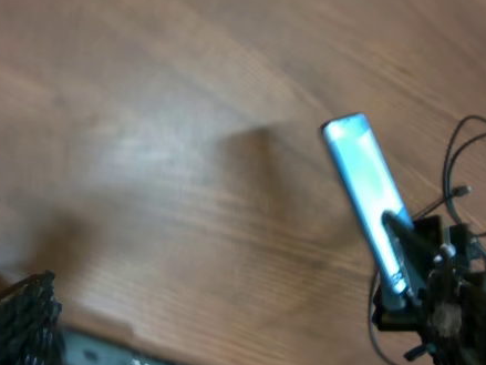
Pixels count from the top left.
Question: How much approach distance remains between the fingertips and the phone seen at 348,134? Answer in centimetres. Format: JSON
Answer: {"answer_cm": 23.0}

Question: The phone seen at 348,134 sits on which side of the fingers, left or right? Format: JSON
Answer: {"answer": "right"}

